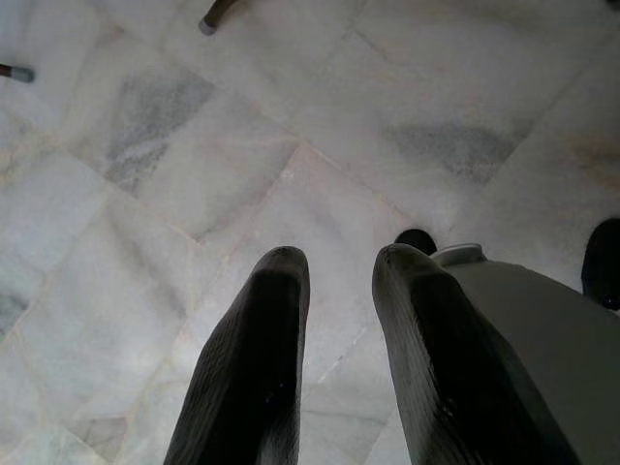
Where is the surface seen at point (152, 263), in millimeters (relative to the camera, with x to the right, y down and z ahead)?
(-289, 56, 712)

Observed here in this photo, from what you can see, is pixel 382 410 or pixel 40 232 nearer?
pixel 382 410

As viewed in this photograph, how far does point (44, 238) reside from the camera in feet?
2.489

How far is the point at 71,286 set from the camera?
75.0 centimetres

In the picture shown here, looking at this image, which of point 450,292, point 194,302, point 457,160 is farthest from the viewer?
point 194,302

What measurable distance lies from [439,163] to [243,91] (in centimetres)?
34.4

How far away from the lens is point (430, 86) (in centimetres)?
61.8

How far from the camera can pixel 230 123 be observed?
2.213 feet

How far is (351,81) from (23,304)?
75.0 cm

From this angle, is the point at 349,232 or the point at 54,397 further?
the point at 54,397

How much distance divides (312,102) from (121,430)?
27.16 inches

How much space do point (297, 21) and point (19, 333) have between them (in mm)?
789

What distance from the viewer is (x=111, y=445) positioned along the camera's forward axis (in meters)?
0.744

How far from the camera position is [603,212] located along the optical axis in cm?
57.5

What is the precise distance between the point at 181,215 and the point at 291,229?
0.199m

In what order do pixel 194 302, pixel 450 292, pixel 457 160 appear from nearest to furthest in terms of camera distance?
pixel 450 292 < pixel 457 160 < pixel 194 302

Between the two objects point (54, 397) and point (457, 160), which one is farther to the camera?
point (54, 397)

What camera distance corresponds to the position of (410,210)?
0.626m

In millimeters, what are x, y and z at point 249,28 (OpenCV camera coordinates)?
(-108, -343, 666)

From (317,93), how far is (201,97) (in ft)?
0.668

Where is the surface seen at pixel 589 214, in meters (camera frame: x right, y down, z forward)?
(0.404, -0.026, 0.578)

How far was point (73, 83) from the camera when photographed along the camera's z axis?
2.417 ft

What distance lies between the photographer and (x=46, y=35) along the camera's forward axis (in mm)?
752
